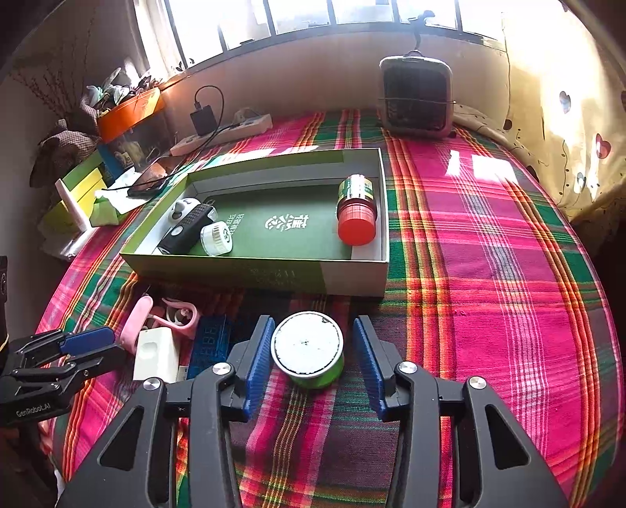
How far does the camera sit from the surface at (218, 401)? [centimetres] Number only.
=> 6.1
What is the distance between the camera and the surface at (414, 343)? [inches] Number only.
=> 5.0
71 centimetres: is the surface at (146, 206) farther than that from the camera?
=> No.
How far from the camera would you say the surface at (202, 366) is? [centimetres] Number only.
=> 12.4
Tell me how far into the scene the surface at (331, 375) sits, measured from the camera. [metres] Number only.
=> 0.109
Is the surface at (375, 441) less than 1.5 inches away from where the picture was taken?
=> No.
